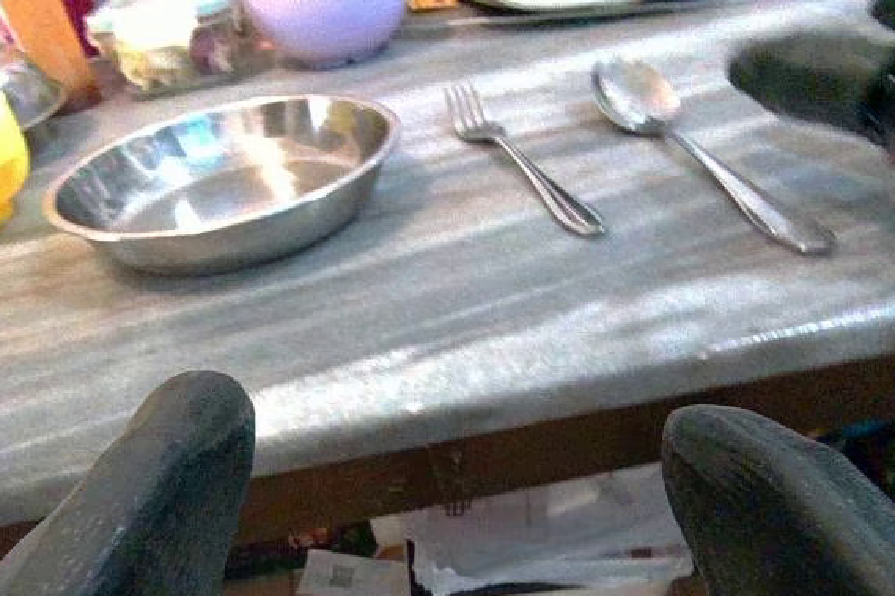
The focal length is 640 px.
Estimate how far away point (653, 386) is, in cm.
20.7
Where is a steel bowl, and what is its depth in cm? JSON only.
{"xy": [230, 187], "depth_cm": 33.2}
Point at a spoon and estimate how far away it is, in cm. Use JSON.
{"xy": [636, 95], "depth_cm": 33.0}
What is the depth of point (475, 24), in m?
0.568
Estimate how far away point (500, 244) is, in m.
0.269
